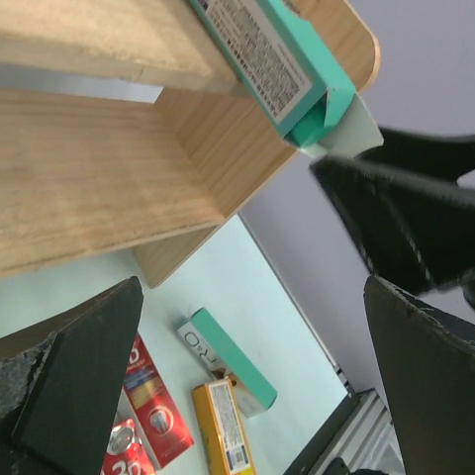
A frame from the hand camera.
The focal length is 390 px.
Query: Tell me the along-axis distance from the gripper's tips to the red box located at (147, 403). Measure in mm. Roughly is fine. Tell me briefly.
Result: Approximately 73 millimetres.
Query: In this wrist-cam shot, is the red box located at (147, 403) right of the fingers? (Y/N)
Result: N
